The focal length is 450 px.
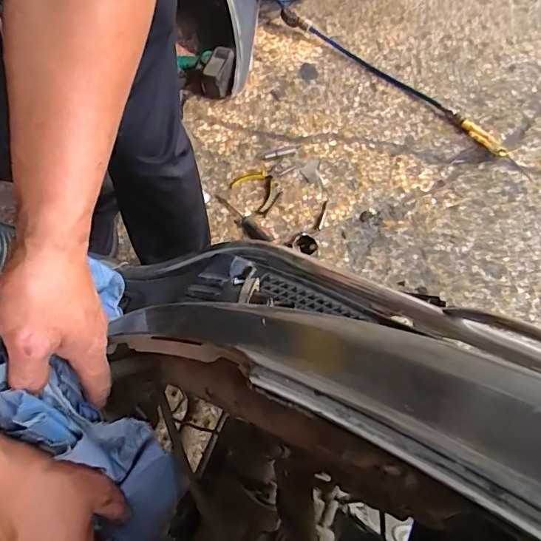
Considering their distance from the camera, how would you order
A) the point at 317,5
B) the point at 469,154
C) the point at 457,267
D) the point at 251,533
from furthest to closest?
the point at 317,5 → the point at 469,154 → the point at 457,267 → the point at 251,533

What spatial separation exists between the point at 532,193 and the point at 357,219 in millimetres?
372

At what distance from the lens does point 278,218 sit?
3.283ft

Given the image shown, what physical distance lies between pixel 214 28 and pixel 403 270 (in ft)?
2.453

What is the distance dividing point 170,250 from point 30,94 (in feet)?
1.553

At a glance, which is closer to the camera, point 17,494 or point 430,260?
point 17,494

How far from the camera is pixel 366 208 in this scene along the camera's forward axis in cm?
99.0

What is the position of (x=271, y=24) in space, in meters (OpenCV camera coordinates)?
(0.003, -0.667, 1.232)

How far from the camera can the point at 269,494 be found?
45.3 cm

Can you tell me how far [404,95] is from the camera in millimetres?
1090

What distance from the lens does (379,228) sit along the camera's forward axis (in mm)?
967

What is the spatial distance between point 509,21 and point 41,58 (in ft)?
4.206

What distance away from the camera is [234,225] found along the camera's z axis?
3.292 ft

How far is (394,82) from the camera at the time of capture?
3.656ft

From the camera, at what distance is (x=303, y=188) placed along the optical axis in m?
1.028

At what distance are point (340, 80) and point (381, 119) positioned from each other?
0.523 feet

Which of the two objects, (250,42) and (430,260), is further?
(250,42)

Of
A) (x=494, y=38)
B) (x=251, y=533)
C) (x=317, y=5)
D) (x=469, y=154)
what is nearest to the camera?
(x=251, y=533)

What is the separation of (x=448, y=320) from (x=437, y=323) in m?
0.011

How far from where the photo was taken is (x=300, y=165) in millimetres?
1052

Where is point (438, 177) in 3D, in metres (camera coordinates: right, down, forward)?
(0.373, -0.207, 1.006)

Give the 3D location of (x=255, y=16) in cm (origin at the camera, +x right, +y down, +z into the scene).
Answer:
(-4.1, -68.7, 122.8)

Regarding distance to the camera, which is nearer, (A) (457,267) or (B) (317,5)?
(A) (457,267)
